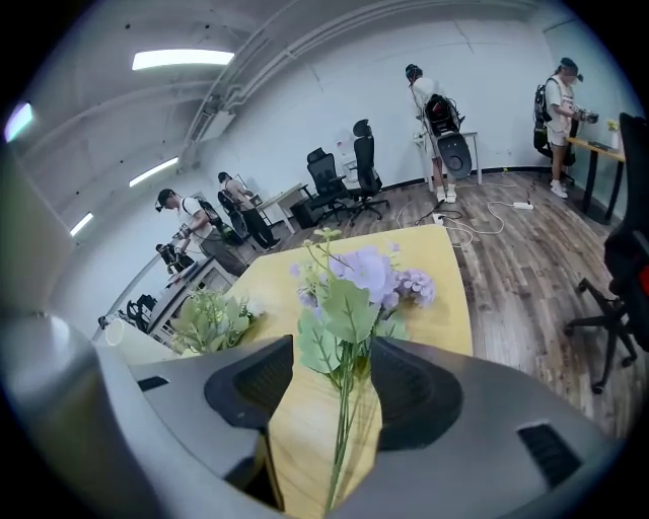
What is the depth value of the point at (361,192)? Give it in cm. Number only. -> 186.3
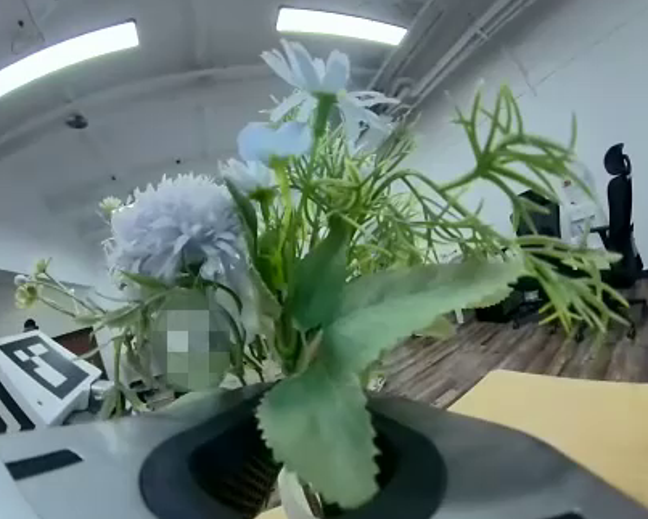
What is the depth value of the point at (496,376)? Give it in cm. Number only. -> 43.9
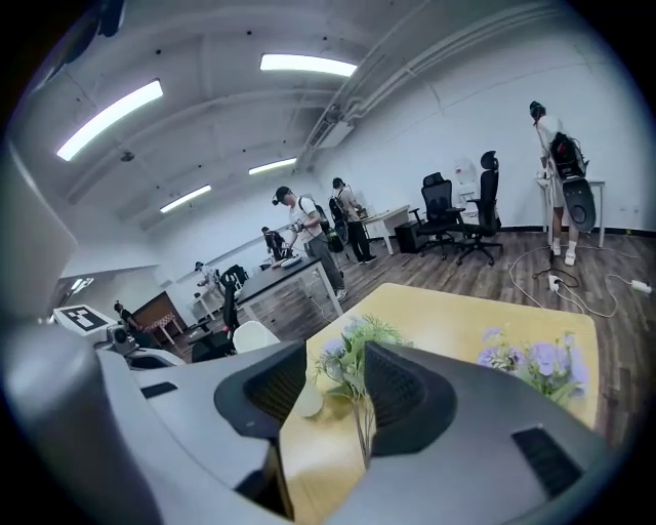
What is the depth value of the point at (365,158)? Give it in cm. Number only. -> 351.0
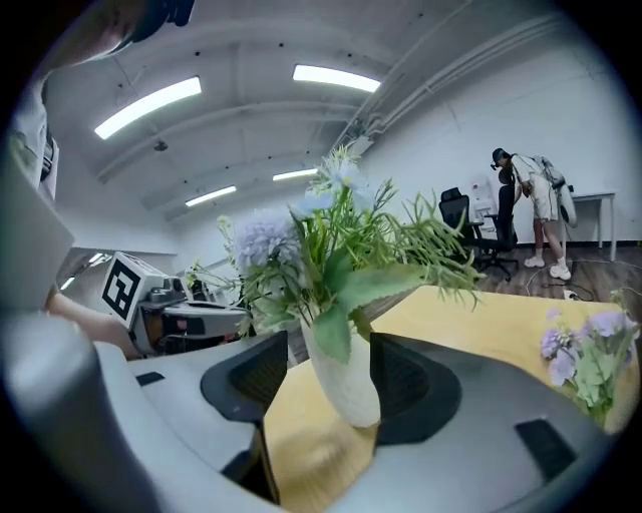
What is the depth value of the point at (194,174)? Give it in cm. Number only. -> 272.2
